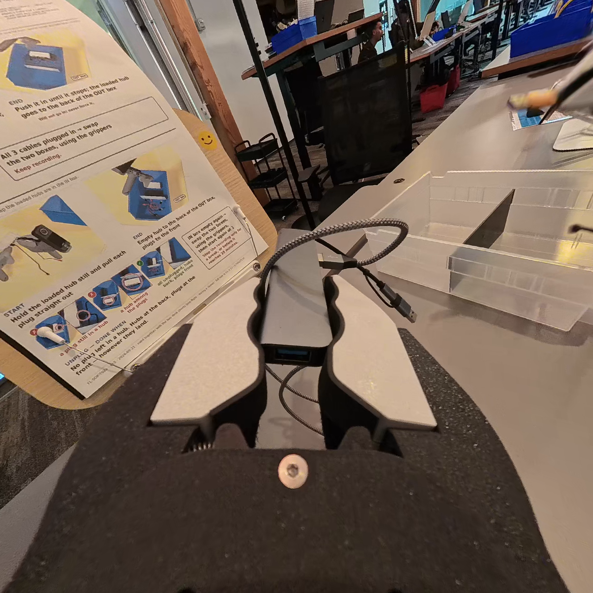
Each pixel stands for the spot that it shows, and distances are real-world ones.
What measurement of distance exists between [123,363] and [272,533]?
30.2 centimetres

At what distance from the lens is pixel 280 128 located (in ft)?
5.710

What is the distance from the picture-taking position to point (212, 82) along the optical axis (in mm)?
2366

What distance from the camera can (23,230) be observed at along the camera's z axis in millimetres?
238

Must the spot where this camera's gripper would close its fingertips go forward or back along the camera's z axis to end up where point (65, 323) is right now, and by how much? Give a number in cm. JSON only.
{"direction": "forward", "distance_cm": 11.1}

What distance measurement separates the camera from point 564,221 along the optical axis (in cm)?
38.1

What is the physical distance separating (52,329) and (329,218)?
627 millimetres

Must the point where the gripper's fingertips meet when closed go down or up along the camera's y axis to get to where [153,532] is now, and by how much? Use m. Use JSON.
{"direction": "down", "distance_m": 0.048}

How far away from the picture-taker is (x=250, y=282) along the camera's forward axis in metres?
0.119

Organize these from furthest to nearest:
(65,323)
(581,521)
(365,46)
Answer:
1. (365,46)
2. (65,323)
3. (581,521)

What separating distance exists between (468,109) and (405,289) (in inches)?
48.38

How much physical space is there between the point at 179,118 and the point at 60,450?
1.880 metres

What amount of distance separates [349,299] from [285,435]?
0.881ft

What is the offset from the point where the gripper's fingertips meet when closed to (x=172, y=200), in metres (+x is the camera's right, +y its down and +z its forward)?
(-0.154, -0.112, 0.167)

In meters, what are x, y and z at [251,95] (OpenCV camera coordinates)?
(-0.845, -3.757, 4.645)

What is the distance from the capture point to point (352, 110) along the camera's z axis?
1367 mm

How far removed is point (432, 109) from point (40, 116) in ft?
16.319

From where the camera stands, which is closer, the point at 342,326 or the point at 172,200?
the point at 342,326

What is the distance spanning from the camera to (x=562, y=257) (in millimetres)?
371

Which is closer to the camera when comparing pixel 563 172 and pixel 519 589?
pixel 519 589

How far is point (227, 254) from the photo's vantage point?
0.347 meters

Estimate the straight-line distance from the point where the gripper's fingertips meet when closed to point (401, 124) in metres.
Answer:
1.589

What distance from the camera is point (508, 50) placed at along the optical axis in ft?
4.751

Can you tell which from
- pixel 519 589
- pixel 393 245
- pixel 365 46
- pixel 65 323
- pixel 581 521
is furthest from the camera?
pixel 365 46

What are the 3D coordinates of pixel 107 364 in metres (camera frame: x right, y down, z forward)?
(-0.203, 0.074, 0.268)

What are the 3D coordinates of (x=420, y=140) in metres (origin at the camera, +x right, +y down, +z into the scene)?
(1.498, -1.882, 3.005)

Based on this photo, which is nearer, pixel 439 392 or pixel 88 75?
pixel 439 392
